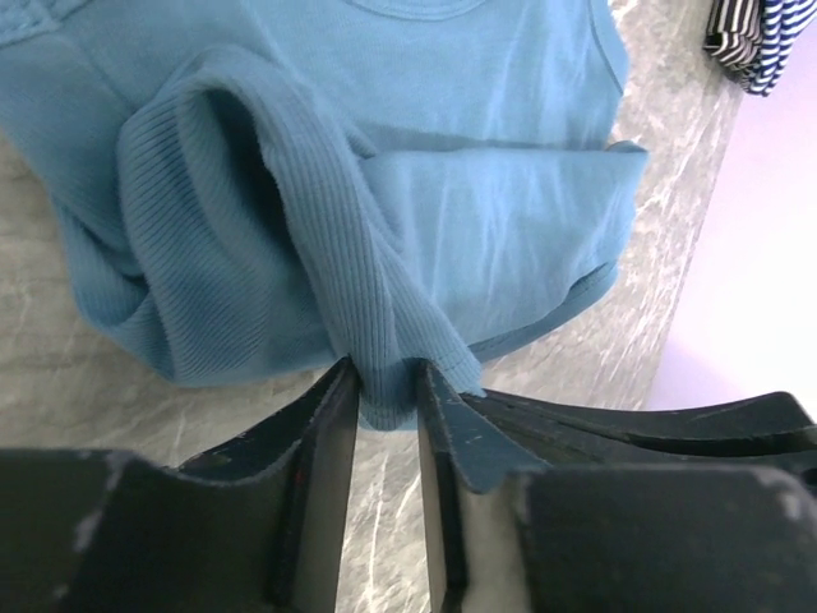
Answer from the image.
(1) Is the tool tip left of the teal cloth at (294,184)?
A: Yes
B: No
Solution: B: No
